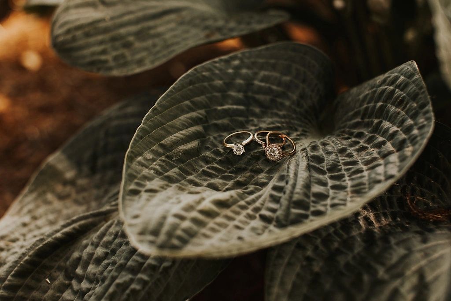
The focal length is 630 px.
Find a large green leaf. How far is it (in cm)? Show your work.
Location: (257, 187)
Edge pixels: (121, 198), (428, 101)
Apparent span = √((428 - 121)² + (198 - 101)²) = 322 px
Actual span ≈ 21.5 cm
Distance = focal length · actual span / apparent span = 630 · 21.5 / 322 = 42.1 cm
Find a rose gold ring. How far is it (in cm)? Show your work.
Location: (238, 145)
Edge pixels: (226, 147), (253, 136)
Apparent span = √((253 - 226)² + (147 - 136)²) = 29 px
Actual span ≈ 2.0 cm
Distance = focal length · actual span / apparent span = 630 · 2.0 / 29 = 43.4 cm
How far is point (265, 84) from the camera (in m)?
0.50
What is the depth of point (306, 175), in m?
0.41
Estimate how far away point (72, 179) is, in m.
0.57
